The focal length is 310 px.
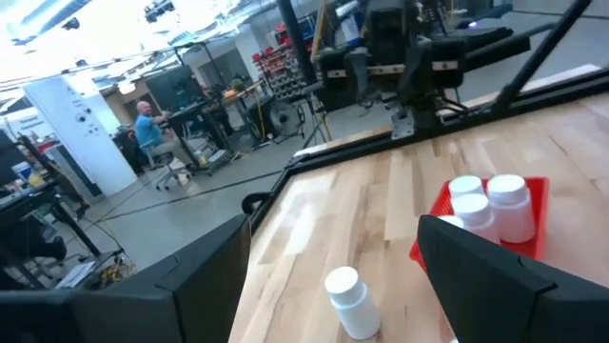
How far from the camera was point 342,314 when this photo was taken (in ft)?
1.036

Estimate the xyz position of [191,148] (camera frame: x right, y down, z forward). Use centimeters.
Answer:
(-152.5, -34.9, 406.0)

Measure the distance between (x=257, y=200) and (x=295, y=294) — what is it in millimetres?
323

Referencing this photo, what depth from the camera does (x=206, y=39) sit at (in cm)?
468.2

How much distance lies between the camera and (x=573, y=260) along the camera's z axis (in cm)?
30.8

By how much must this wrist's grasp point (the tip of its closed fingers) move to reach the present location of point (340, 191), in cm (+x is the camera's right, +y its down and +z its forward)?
(5.8, 1.7, 52.7)

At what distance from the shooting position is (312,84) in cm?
109.6

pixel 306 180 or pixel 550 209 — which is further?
pixel 306 180

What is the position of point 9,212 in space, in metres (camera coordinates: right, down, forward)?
(-1.974, 0.254, 2.026)

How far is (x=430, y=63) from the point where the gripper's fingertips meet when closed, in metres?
0.350

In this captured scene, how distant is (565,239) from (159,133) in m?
4.251

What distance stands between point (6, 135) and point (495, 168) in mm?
2962

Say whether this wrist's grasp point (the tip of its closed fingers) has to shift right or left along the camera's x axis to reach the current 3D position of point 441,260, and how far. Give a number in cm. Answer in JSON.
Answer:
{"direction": "right", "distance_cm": 2.9}

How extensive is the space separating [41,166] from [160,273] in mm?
3012

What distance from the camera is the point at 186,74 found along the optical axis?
3.797m

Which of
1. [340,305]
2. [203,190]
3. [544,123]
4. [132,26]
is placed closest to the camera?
[340,305]

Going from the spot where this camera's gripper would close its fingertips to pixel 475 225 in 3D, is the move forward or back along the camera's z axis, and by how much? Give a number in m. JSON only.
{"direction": "forward", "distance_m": 0.217}

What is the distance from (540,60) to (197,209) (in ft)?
10.031

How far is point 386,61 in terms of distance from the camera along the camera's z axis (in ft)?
1.353

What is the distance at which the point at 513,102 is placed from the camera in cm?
62.9

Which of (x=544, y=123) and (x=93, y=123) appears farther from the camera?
(x=93, y=123)

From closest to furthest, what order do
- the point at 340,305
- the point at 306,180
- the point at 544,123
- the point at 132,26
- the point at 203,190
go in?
the point at 340,305, the point at 544,123, the point at 306,180, the point at 203,190, the point at 132,26

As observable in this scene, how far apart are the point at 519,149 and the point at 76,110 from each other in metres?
5.334

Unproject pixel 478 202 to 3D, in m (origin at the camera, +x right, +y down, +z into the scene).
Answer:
(0.183, 0.030, 0.329)

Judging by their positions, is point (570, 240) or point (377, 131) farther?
point (377, 131)

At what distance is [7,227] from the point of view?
6.668 feet

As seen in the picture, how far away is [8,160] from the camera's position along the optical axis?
211.2 cm
